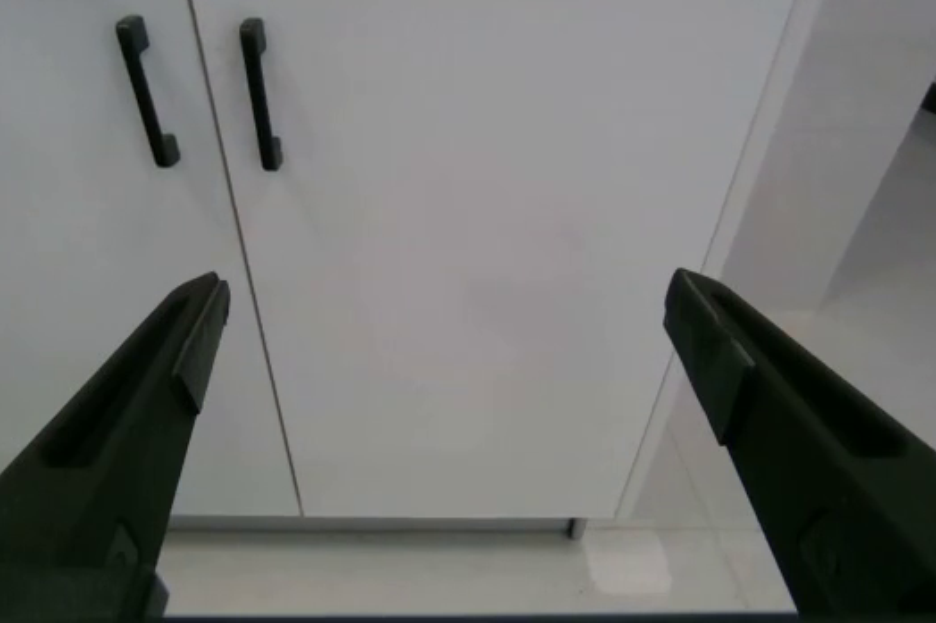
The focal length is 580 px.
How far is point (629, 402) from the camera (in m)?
0.59
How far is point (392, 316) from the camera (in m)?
0.53
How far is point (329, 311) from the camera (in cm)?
52.9
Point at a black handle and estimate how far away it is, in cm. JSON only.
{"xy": [131, 25], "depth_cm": 36.9}
